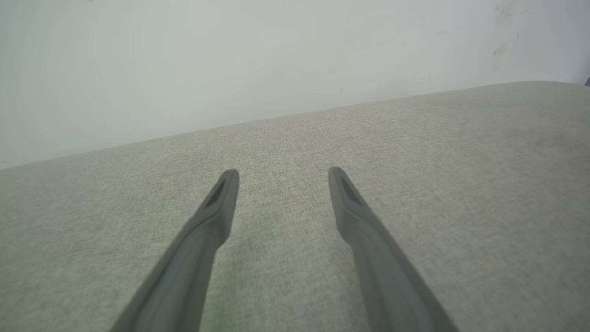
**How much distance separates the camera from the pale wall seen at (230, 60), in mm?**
Roughly 404 millimetres.

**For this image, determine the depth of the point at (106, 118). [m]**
Roughly 0.40 metres.

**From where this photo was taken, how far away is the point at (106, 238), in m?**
Roughly 0.13 metres.

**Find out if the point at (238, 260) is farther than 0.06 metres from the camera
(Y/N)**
Y.

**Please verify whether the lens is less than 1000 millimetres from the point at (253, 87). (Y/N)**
Y.

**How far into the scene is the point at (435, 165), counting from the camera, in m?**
Roughly 0.17 metres.

